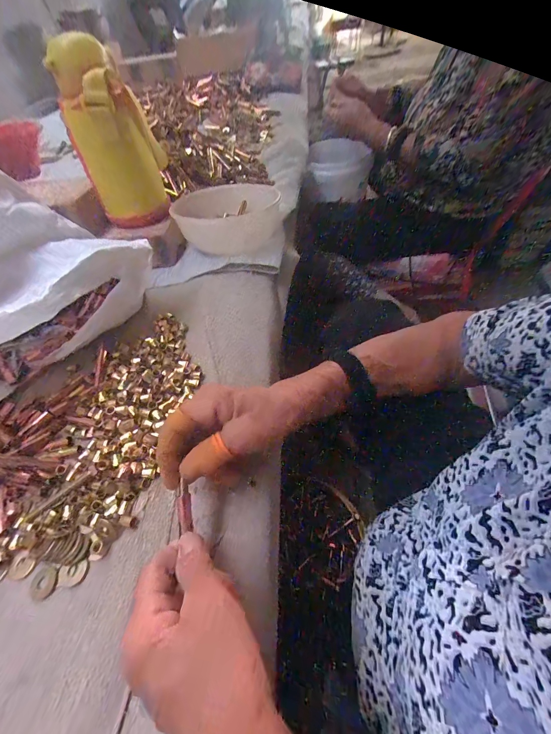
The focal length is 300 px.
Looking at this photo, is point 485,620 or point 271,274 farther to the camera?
point 271,274

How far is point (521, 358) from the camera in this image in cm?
23.7

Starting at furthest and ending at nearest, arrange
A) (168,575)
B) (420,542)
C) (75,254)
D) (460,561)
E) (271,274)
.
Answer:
1. (271,274)
2. (75,254)
3. (420,542)
4. (460,561)
5. (168,575)

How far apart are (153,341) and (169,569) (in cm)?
24.3

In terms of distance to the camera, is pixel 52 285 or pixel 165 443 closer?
pixel 165 443

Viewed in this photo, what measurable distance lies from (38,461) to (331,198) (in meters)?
0.943

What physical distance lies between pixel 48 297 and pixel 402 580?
15.71 inches

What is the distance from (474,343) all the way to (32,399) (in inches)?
17.69

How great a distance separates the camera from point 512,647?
157mm

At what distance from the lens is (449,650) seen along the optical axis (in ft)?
0.598

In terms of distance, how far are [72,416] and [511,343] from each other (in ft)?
1.350

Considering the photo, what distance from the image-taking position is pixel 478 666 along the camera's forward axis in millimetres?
170

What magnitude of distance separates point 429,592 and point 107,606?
232 mm

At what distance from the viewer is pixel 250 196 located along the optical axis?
470 millimetres

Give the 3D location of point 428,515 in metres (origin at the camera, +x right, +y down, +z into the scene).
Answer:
(0.142, 0.138, 0.278)

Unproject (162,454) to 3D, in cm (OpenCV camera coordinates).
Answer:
(-7.9, 6.1, 21.0)

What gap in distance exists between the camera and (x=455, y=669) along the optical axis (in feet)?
0.575

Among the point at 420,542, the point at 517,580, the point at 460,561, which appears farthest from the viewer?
the point at 420,542

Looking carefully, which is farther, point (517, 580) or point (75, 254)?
point (75, 254)

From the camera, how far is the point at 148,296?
0.419 m

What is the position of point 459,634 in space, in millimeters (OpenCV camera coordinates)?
(112, 163, 183)

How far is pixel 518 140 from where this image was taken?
0.340m

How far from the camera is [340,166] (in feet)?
2.463
